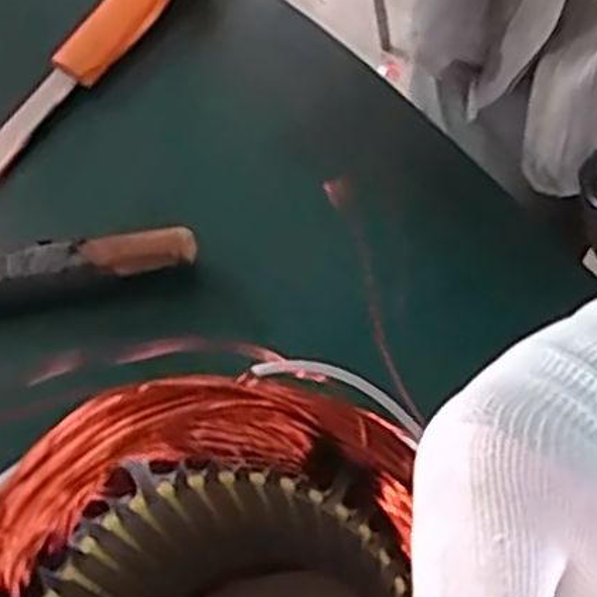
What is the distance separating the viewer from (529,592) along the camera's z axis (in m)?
0.18

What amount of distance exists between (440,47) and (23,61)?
0.864 ft

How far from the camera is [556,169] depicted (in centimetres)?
48.8

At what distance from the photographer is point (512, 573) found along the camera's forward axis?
0.590 ft

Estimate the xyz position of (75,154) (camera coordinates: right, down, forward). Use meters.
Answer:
(-0.124, -0.077, 0.531)

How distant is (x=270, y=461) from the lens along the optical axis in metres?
0.25

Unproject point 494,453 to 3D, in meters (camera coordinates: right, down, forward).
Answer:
(0.046, 0.036, 0.200)

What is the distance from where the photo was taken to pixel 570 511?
0.615 feet

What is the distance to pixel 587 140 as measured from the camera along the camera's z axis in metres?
0.46

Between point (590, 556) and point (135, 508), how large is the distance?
0.429 ft

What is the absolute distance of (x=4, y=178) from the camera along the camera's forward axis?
0.51m

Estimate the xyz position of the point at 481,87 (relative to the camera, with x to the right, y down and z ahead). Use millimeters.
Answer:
(103, -114, 515)

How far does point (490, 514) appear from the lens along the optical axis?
0.617ft

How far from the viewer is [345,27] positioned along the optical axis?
1.67 m
